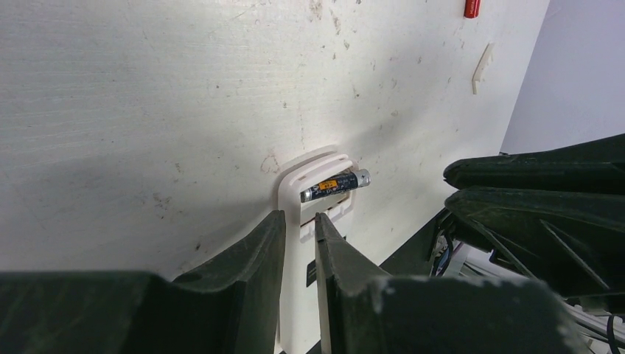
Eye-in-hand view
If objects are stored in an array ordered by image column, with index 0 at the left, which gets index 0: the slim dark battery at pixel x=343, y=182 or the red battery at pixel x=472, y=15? The slim dark battery
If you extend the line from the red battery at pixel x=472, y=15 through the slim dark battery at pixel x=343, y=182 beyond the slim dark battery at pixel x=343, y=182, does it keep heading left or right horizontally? Left
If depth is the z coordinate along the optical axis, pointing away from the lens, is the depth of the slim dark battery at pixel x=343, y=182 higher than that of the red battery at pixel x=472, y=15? No
